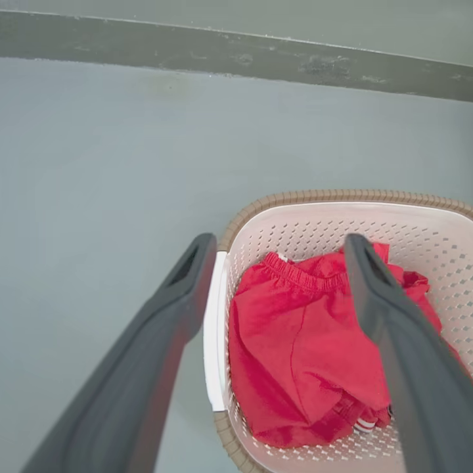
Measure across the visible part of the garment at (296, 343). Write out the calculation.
Actual size ≈ 18.2 cm
Edge pixels: (269, 254), (328, 443)
Apparent size = √((328 - 269)² + (443 - 254)²) = 198 px
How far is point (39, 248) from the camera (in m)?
0.363
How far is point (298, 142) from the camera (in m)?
0.472
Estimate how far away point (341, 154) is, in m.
0.477
